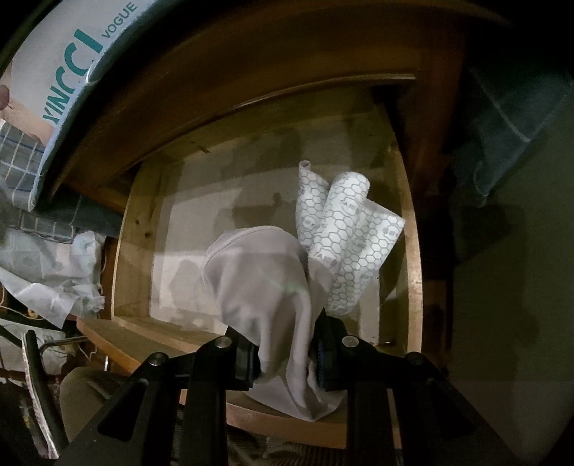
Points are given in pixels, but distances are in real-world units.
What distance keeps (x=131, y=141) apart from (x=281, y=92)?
135mm

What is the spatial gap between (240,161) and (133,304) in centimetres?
27.3

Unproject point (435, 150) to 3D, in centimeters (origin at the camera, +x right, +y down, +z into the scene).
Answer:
(12.6, -7.8, 14.3)

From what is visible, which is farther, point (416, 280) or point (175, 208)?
point (175, 208)

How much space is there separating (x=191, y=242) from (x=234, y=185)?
10.1 centimetres

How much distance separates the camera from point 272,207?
262mm

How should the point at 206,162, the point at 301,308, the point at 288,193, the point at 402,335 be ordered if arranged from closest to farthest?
1. the point at 301,308
2. the point at 402,335
3. the point at 288,193
4. the point at 206,162

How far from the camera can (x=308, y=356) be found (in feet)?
0.274

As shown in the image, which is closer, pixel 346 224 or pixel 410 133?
pixel 346 224

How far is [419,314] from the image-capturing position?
0.120 meters

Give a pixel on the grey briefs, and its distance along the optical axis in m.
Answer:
(265,287), 0.084 m

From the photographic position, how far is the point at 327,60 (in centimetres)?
8.7

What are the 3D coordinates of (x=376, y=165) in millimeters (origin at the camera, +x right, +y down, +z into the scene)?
(104, -88, 227)

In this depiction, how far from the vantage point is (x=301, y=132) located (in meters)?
0.275

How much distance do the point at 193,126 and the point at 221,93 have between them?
1.65 inches

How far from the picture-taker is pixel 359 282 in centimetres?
13.1

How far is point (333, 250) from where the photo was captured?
102mm

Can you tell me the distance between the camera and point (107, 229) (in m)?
0.304
